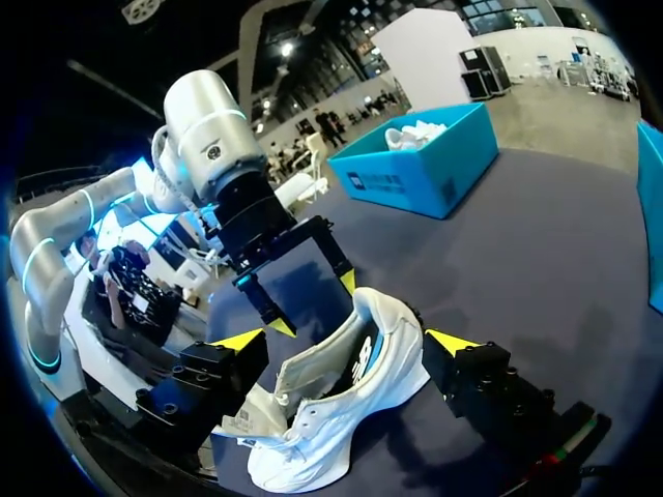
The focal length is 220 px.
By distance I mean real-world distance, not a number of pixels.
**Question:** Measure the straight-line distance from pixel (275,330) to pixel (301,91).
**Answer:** 7.59 meters

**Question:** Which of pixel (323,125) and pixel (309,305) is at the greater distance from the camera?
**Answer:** pixel (323,125)

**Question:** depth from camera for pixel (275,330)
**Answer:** 0.40 meters

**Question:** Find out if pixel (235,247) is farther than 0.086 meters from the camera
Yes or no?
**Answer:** yes

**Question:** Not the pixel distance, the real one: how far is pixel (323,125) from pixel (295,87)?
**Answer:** 1.75 meters

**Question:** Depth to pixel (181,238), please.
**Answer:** 3.52 meters

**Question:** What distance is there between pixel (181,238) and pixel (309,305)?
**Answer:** 4.55 meters

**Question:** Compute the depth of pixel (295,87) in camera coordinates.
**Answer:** 5.42 meters

